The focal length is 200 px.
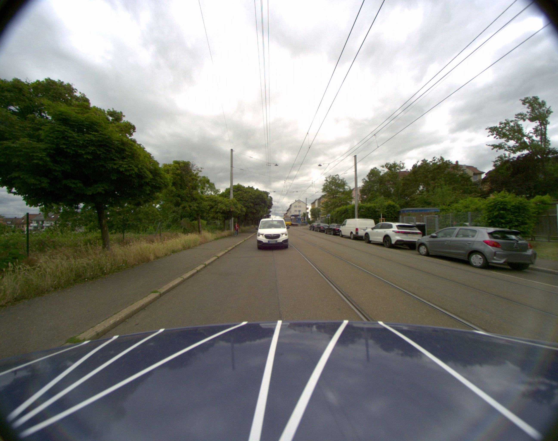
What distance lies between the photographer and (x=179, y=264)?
7666 millimetres

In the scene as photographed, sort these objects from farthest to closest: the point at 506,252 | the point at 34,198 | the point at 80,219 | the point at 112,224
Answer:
the point at 112,224 → the point at 80,219 → the point at 506,252 → the point at 34,198

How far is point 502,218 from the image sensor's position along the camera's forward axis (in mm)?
10160

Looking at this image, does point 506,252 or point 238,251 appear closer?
point 506,252

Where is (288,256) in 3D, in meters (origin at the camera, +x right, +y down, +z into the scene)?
(0.39, 1.67, 9.54)

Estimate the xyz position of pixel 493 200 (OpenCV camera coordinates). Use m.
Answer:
(11.47, -1.18, 10.51)

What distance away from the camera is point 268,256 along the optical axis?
944 centimetres

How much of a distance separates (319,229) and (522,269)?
23.9 meters

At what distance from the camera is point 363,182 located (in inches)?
2319

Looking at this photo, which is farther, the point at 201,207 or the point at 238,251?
the point at 201,207

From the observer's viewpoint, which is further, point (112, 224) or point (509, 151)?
point (509, 151)

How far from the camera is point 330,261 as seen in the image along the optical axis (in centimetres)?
831

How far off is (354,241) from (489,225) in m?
8.66

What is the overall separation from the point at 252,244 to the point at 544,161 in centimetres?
5770

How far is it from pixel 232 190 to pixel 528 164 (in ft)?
181

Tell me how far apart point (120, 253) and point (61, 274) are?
6.21 feet

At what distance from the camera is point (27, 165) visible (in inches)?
157

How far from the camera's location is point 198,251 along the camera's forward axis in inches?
432

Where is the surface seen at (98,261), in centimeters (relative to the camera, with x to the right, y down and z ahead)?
(-538, 116, 581)

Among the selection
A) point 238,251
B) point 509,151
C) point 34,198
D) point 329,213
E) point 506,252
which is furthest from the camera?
point 509,151

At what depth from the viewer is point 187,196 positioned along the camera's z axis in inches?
514

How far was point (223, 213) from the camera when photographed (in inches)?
783

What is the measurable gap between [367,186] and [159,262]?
58.9m
